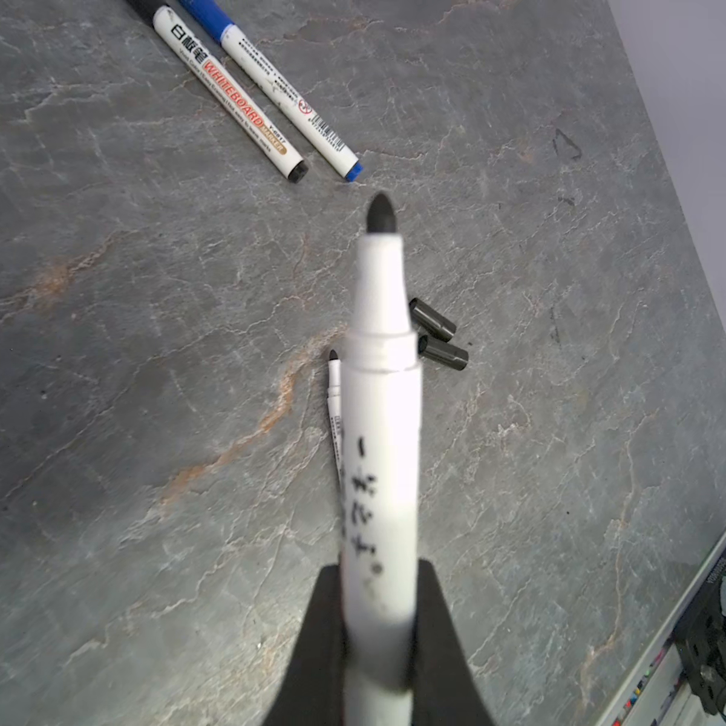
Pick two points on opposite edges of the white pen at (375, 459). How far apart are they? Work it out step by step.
Actual size ≈ 1.2 cm
Endpoints: (343, 459), (418, 459)
Size in the image = 418 − 343 = 75 px
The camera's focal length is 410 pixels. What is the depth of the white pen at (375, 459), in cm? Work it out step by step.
Distance from the camera = focal length × actual size ÷ size in the image = 410 × 1.2 ÷ 75 = 6.6 cm
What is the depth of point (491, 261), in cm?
32.7
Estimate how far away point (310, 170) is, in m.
0.257
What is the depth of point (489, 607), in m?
0.260
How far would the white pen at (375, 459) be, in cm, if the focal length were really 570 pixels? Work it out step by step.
Distance from the camera = focal length × actual size ÷ size in the image = 570 × 1.2 ÷ 75 = 9.1 cm
